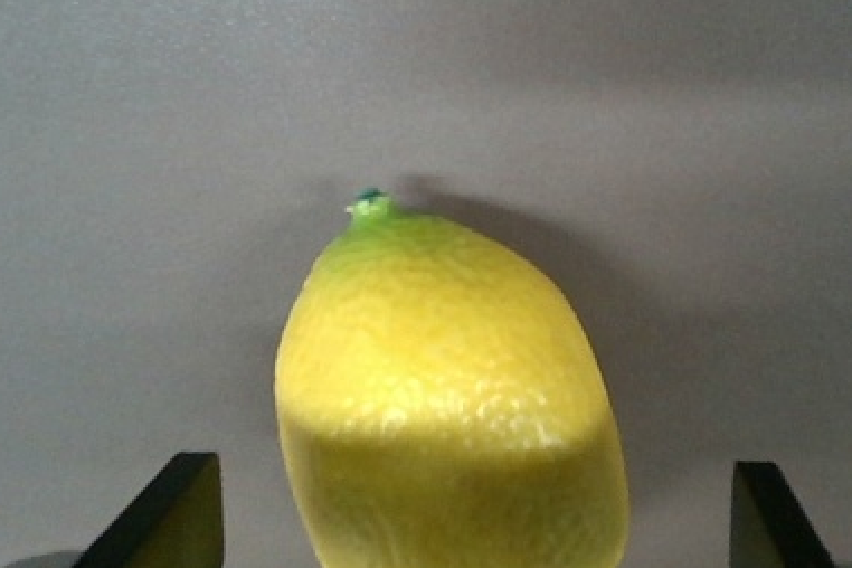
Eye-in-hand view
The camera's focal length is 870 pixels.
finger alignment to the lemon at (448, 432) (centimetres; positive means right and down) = [-0.4, -2.1]
